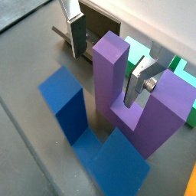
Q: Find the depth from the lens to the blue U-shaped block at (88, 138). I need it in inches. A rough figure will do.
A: 6
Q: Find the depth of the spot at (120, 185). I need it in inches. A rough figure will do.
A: 3
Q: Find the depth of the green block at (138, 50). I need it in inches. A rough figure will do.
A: 9
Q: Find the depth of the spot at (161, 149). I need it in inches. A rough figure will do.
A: 7
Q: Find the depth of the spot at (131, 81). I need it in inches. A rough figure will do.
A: 4
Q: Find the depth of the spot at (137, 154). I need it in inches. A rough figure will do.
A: 3
